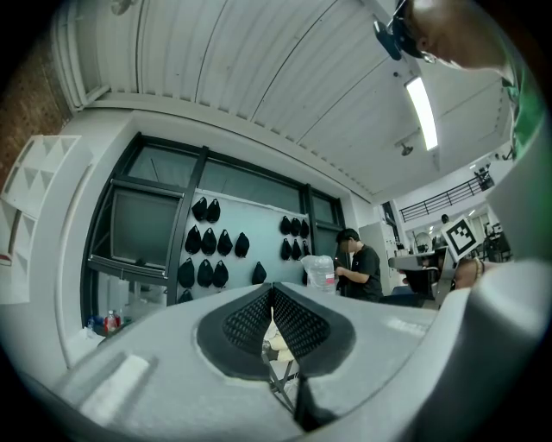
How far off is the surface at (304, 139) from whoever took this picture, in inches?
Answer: 66 inches
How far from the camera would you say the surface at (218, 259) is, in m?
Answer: 1.24 metres
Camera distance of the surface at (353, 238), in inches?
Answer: 48 inches
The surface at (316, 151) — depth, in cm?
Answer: 189 centimetres
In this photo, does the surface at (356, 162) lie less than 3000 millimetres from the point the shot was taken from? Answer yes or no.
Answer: yes
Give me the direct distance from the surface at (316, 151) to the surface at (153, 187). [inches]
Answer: 87 inches
